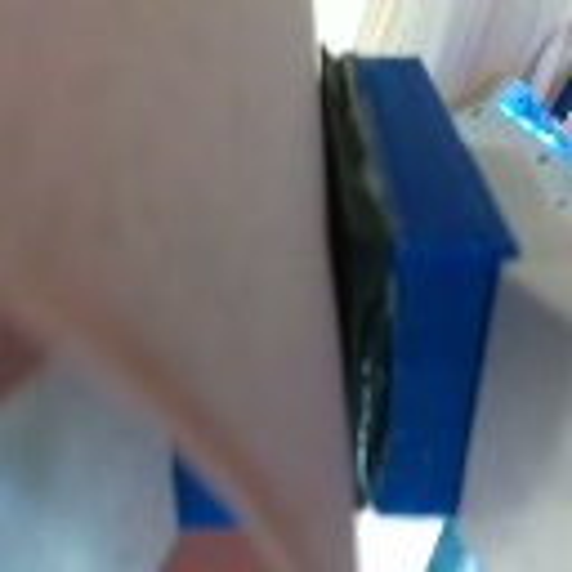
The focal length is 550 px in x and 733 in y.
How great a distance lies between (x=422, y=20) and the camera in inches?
18.58

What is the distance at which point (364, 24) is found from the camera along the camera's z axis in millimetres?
461

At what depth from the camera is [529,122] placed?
0.496 meters

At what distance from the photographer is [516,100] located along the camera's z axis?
0.495m

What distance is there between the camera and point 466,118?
19.30 inches

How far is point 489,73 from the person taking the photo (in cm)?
50.0

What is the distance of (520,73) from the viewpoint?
0.508 metres

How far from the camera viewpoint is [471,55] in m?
0.492

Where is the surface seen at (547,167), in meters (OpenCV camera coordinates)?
(0.237, -0.080, 0.505)

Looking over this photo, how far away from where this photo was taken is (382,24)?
465 millimetres
